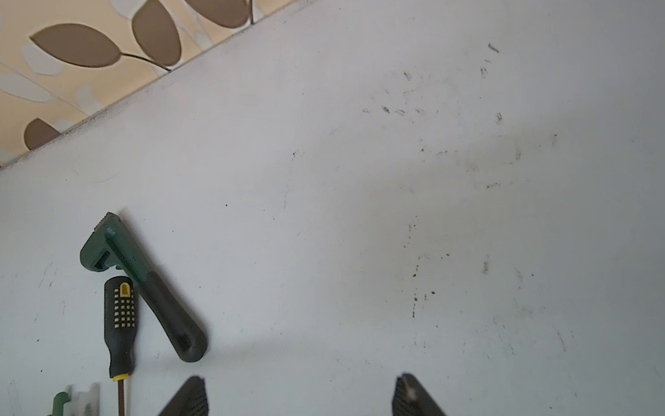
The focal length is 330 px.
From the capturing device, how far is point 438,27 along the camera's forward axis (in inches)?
12.72

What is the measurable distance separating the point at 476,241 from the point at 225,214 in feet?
0.754

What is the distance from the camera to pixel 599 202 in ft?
0.737

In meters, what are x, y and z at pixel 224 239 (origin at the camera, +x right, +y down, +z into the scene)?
(-0.109, 0.030, 0.317)

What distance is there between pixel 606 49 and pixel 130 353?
464 millimetres

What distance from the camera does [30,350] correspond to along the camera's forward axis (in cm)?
35.8

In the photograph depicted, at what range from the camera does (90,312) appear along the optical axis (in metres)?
0.345

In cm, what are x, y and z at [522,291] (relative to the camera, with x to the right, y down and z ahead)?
(11.8, 4.9, 22.0)

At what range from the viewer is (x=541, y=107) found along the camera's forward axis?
0.854 feet

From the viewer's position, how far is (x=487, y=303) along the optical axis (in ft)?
0.733

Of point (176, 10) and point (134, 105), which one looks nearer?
point (176, 10)

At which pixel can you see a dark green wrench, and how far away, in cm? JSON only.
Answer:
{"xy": [145, 288], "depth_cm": 30.9}

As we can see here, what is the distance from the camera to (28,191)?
1.652 feet

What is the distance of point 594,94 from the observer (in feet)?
0.823

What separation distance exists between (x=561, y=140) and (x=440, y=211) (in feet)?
0.302

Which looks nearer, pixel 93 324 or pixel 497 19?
pixel 497 19

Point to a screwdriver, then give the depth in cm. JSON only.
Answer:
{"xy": [121, 323], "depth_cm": 29.7}

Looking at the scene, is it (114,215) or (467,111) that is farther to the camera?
(114,215)

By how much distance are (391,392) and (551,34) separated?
28.5 cm
